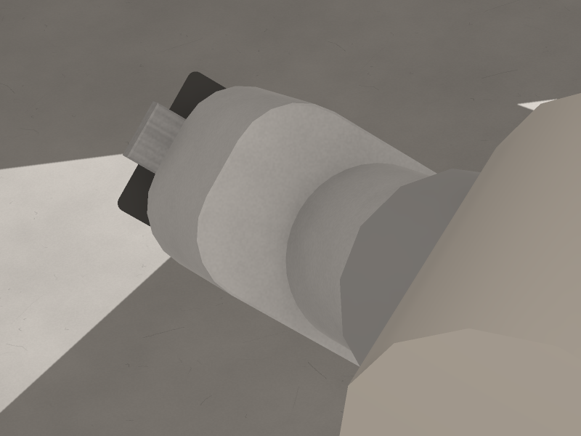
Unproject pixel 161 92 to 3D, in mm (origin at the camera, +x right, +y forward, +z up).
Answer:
(-58, 1023, 56)

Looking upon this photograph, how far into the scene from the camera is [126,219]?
947 mm

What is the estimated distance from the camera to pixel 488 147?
0.96 m

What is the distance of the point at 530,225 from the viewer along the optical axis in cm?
42.7

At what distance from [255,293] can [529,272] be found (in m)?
0.16

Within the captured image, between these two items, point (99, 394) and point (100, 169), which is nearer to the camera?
point (99, 394)

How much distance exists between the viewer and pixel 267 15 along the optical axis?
1.07 meters

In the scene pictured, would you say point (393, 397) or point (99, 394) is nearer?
point (393, 397)

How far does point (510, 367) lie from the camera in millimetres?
407

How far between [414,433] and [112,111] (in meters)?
0.60

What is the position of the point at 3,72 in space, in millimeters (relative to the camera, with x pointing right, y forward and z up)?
(-132, 1052, 67)

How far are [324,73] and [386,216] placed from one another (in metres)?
0.52

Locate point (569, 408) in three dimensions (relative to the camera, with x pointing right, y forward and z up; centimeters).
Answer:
(5.0, 40.6, -3.4)

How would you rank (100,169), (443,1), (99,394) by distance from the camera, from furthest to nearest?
(443,1), (100,169), (99,394)

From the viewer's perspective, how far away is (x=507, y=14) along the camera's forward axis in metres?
1.04

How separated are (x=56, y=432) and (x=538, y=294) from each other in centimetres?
45.8

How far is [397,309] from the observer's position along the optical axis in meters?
0.44

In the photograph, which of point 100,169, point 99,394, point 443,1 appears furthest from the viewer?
point 443,1

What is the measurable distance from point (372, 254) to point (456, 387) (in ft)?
0.28

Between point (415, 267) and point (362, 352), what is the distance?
0.04 meters

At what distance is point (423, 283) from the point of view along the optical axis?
1.433 feet

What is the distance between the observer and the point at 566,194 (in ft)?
1.42
